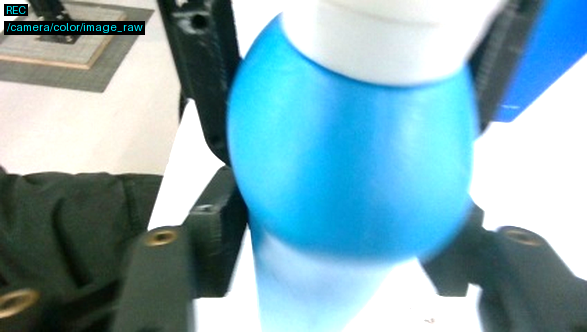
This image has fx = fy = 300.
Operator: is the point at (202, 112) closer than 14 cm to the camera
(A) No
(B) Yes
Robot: (B) Yes
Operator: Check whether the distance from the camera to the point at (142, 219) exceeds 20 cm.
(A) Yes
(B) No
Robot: (A) Yes
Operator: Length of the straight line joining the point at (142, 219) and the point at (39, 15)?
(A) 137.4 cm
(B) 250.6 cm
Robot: (A) 137.4 cm
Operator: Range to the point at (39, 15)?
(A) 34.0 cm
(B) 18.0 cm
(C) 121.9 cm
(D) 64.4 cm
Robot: (C) 121.9 cm
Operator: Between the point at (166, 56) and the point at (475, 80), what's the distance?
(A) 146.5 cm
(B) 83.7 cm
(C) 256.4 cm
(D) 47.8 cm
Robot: (A) 146.5 cm
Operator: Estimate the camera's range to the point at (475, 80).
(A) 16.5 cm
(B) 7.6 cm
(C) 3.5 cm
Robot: (B) 7.6 cm
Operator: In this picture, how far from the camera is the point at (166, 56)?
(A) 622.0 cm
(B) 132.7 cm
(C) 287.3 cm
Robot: (B) 132.7 cm
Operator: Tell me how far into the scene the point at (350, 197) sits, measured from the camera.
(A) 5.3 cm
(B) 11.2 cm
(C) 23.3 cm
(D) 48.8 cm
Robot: (A) 5.3 cm
